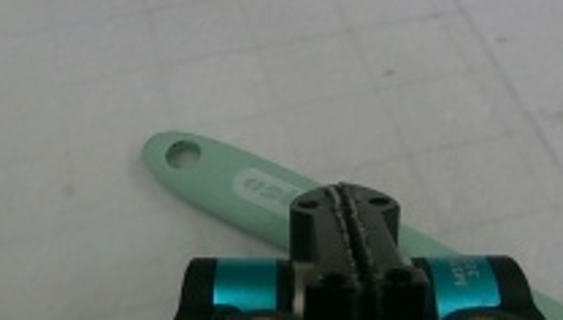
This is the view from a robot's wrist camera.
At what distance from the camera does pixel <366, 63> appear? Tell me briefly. Somewhere near 14.4 centimetres.
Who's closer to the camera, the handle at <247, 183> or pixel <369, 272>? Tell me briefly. It looks like pixel <369, 272> is nearer.
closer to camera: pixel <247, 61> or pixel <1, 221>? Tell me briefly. Pixel <1, 221>.
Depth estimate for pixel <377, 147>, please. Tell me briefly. It's about 12.9 centimetres away.
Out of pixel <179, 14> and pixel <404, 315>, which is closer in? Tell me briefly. Pixel <404, 315>, I think.
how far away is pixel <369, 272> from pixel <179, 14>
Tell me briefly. The distance is about 10.2 centimetres.
